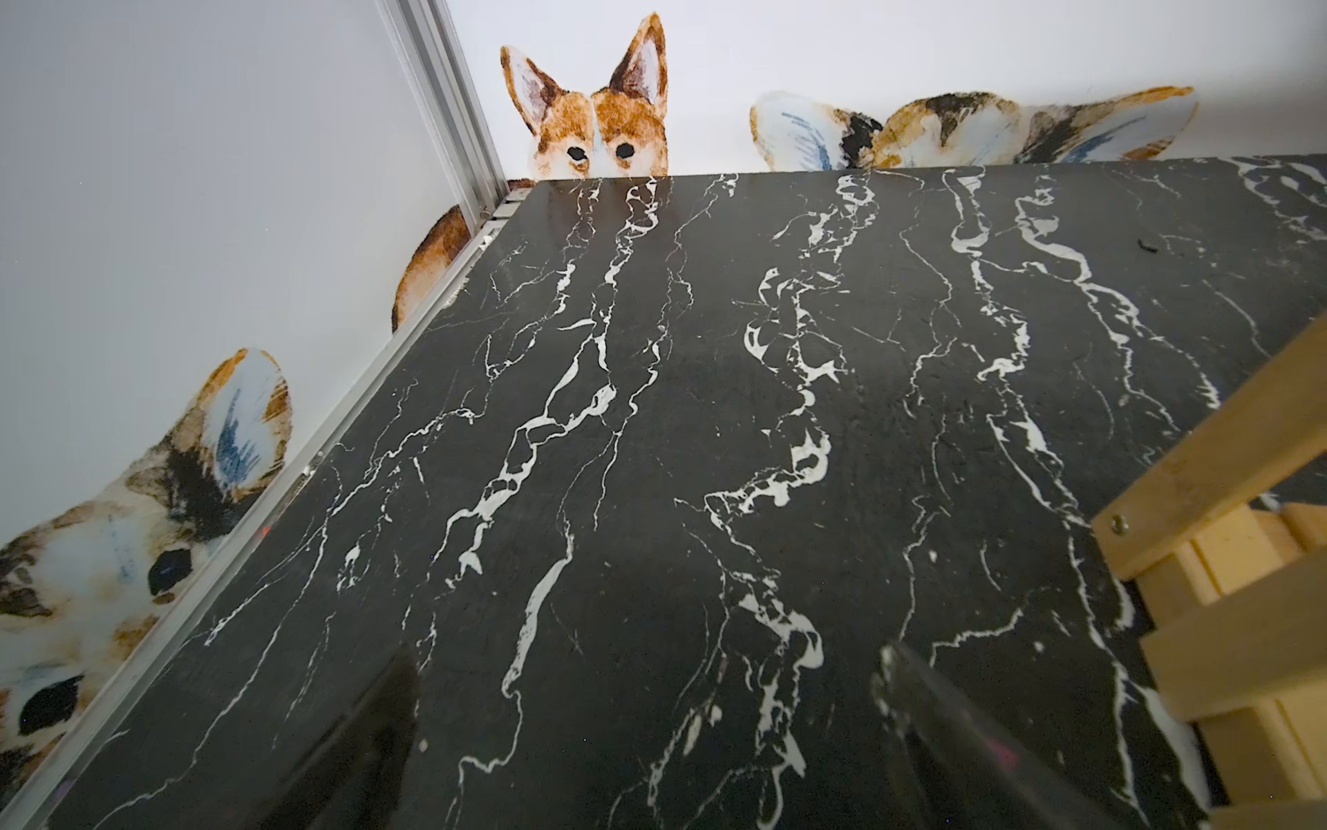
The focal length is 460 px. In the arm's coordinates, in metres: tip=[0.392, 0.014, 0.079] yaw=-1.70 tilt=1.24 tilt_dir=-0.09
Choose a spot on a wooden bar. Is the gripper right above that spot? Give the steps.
Wooden bar: at (1149, 526)
Spot straight below the gripper: (676, 740)
Offset right in the picture ≈ 0.151 m
Offset up in the picture ≈ 0.044 m
Picture right, in the arm's axes = (cos(yaw), sin(yaw)) = (cos(-1.70), sin(-1.70)) = (-0.129, -0.992)
Picture up, in the arm's axes = (-sin(yaw), cos(yaw)) = (0.992, -0.129)
Move = offset right × picture right + offset up × picture up = 0.151 × (-0.129, -0.992) + 0.044 × (0.992, -0.129) = (0.024, -0.155) m
New position = tip + move = (0.392, 0.014) + (0.024, -0.155) = (0.416, -0.141) m
Length of the move = √(0.024² + (-0.155)²) = 0.157 m
Lined up (within 0.02 m)? 0.157 ≥ 0.02, so no
